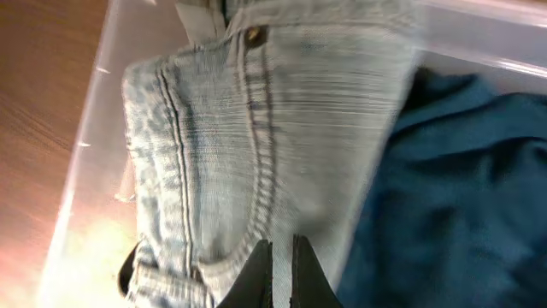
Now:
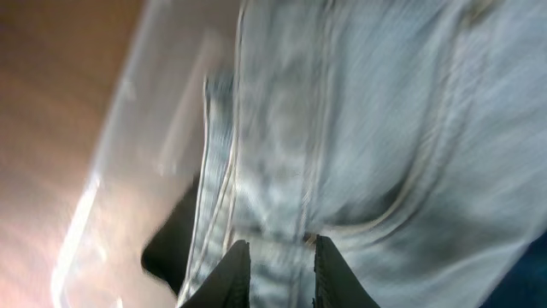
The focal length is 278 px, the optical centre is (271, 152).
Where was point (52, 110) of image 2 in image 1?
[38, 152]
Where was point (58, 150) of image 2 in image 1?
[45, 185]
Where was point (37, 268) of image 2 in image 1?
[31, 291]
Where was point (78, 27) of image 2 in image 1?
[56, 81]
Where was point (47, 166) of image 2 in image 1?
[36, 200]
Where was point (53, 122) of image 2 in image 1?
[39, 162]
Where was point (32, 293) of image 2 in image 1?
out of view
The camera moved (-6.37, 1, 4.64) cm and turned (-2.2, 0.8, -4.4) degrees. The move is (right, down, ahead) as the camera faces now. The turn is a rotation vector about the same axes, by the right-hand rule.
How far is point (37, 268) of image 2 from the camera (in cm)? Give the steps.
In image 1: (31, 291)
Lens distortion: small
With the camera's turn undone = (31, 291) rotated by (2.2, -0.8, 4.4) degrees = (19, 261)
Parallax in x = 19 - 37 = -18 px
Pixels from centre = 19 - 271 = -252 px
Depth = (focal length * move right - pixels from centre * move ahead) / parallax = (278 * (-6.37) - (-252) * 4.64) / (-18) = (-1770.86 - (-1169.28)) / (-18) = -601.58 / (-18) = 33.4 cm
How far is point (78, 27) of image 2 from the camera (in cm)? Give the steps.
In image 1: (56, 81)
Lens distortion: small
With the camera's turn undone = (56, 81) rotated by (2.2, -0.8, 4.4) degrees = (54, 52)
Parallax in y = 52 - 27 = 25 px
Pixels from centre = 52 - 152 = -100 px
Depth = (focal length * move down - pixels from centre * move ahead) / parallax = (278 * 1 - (-100) * 4.64) / 25 = (278 - (-464)) / 25 = 742 / 25 = 29.7 cm
